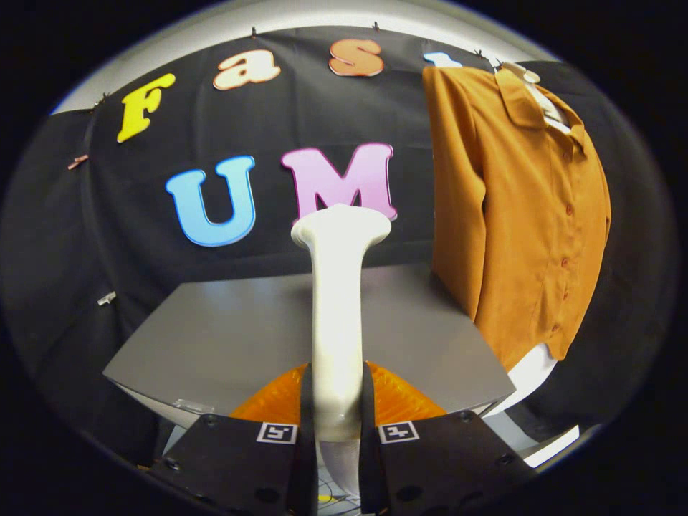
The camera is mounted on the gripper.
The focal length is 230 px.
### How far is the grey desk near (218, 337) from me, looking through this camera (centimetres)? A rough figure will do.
28

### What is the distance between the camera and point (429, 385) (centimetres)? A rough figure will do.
19

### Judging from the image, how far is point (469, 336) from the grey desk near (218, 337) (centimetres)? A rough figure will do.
33

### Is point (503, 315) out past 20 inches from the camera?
No

